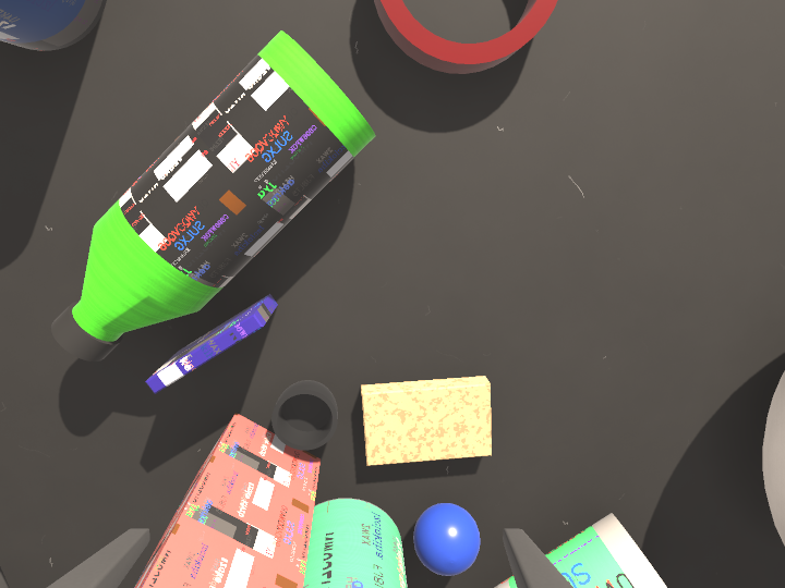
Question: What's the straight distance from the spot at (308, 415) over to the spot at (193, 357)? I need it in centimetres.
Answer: 8.5

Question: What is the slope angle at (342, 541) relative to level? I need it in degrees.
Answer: 90

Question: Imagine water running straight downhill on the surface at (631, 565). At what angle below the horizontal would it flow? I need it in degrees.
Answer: 49

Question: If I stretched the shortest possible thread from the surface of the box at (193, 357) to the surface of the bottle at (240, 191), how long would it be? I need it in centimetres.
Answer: 1.5

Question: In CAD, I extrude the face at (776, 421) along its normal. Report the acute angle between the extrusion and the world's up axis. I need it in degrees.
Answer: 67

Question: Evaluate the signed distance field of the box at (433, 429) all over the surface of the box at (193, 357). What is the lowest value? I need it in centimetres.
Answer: 7.0

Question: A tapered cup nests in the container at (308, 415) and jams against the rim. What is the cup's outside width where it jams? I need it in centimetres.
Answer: 3.2

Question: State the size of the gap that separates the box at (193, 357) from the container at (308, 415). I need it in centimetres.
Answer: 4.3

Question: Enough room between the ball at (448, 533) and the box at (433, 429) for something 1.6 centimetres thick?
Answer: yes

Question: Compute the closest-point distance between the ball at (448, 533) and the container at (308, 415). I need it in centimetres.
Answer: 7.7

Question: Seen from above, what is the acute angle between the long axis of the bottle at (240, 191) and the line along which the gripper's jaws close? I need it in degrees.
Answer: 43

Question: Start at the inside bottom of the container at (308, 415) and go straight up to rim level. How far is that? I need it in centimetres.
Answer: 1.6

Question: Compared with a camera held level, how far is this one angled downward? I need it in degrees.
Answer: 78

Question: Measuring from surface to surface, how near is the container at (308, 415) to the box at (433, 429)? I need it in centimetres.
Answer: 1.5

